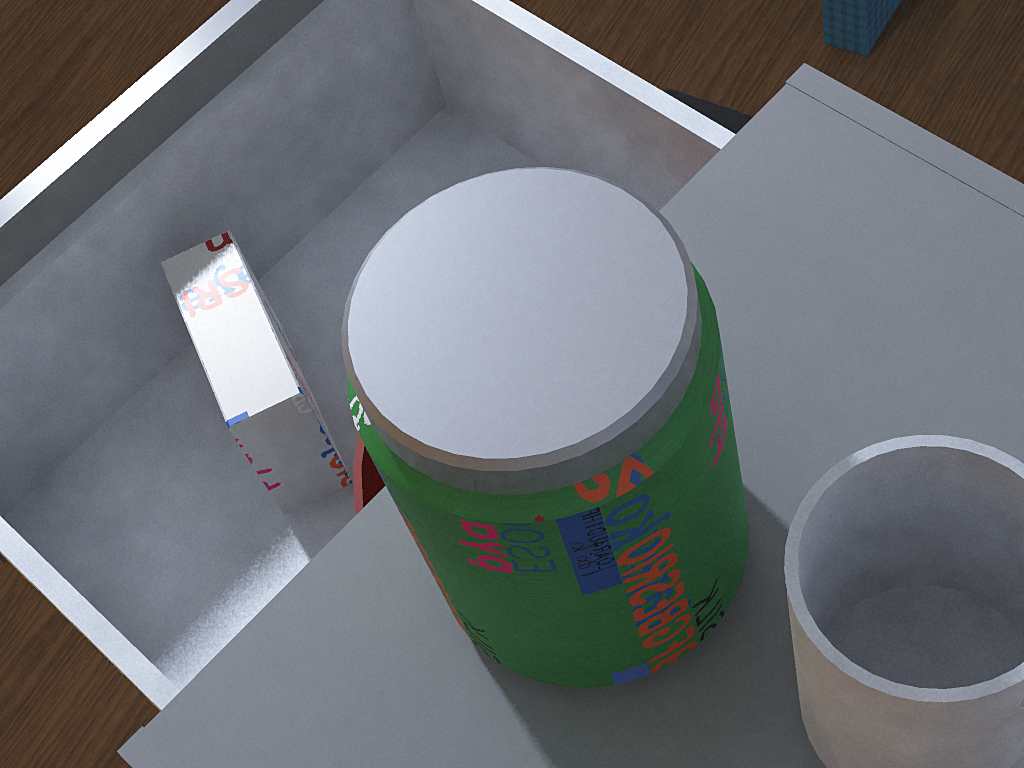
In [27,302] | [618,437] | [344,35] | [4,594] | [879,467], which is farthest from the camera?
[4,594]

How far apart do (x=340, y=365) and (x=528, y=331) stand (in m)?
0.318

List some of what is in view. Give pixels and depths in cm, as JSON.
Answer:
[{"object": "box", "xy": [255, 373], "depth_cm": 62.0}]

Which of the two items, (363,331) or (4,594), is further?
(4,594)

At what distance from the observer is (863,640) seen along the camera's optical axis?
46.7 cm

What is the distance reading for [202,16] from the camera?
93.03 inches

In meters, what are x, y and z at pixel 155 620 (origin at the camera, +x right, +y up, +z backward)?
(-0.133, -0.089, -0.655)

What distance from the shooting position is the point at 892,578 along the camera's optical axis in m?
0.467

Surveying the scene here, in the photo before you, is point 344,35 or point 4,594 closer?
point 344,35

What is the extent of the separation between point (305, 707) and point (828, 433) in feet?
0.552

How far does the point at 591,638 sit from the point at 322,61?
12.63 inches

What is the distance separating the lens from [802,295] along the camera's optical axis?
20.88 inches

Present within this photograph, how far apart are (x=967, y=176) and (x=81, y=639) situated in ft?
5.034

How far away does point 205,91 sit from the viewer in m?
0.657

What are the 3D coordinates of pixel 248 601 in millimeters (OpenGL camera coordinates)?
(-98, -81, -652)

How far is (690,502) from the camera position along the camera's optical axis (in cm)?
41.2

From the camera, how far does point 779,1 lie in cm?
219.1

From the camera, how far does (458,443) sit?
1.238 feet
